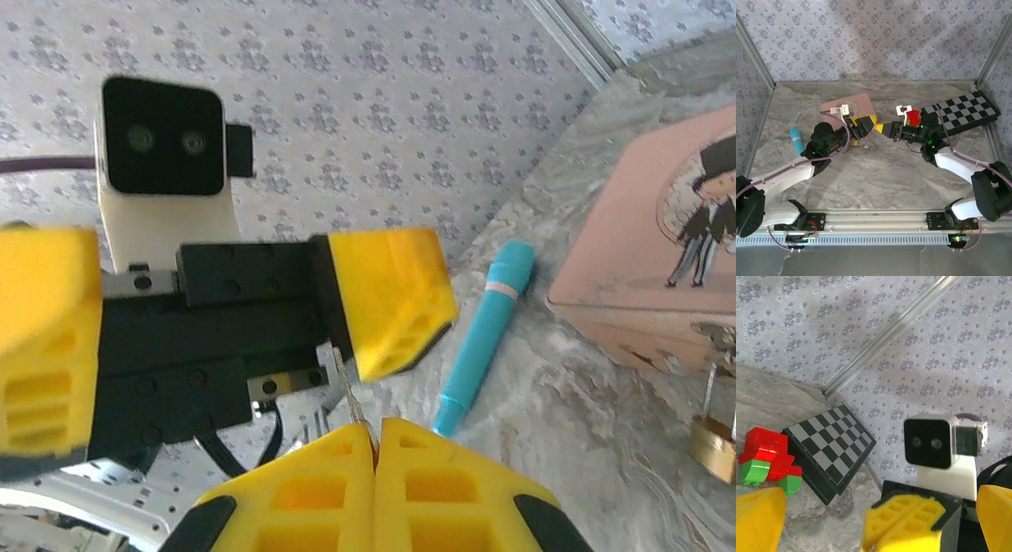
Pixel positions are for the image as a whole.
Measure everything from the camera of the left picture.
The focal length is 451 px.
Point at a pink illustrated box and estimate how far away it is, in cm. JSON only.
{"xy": [644, 254], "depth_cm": 29.3}
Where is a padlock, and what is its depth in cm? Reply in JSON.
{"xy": [716, 446], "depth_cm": 25.1}
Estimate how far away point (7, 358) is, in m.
0.08
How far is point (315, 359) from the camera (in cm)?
19.1
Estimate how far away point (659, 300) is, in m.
0.26
